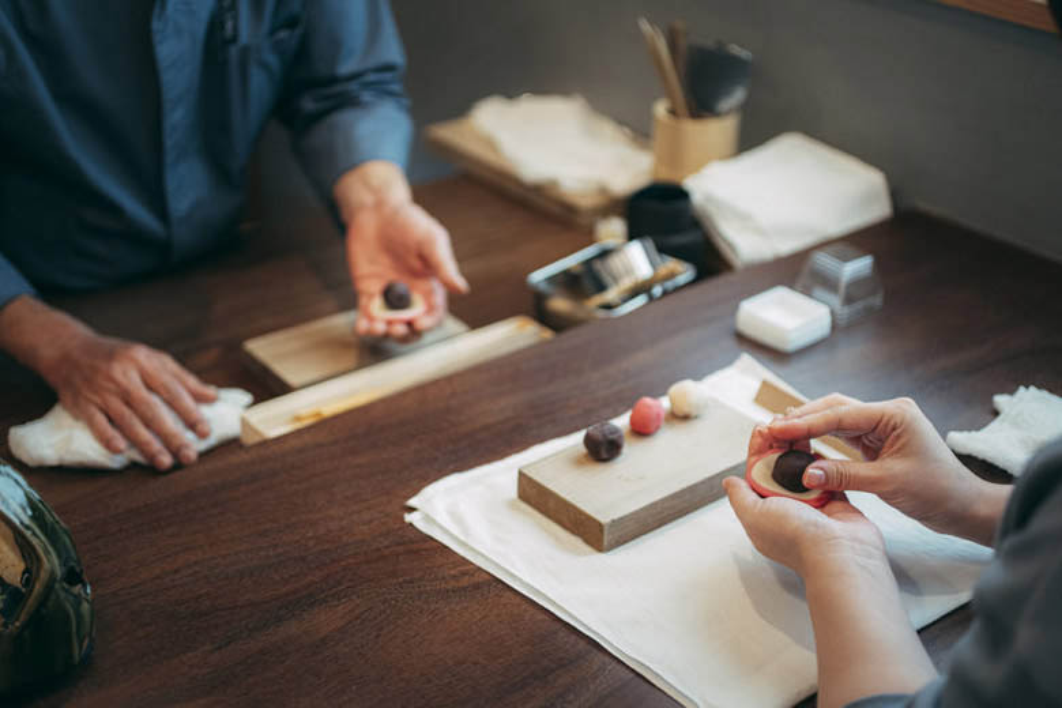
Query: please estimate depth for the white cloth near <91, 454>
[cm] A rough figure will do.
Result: Its depth is about 136 centimeters.
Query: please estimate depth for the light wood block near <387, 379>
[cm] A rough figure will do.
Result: Its depth is about 147 centimeters.
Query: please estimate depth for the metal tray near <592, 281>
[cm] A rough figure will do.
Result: Its depth is about 158 centimeters.
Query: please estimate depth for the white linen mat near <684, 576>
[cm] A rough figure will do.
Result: Its depth is about 116 centimeters.
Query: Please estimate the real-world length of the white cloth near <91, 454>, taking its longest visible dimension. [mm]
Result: I'd say 204 millimeters.
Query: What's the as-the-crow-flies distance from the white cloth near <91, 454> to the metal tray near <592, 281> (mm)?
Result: Just about 506 millimeters.
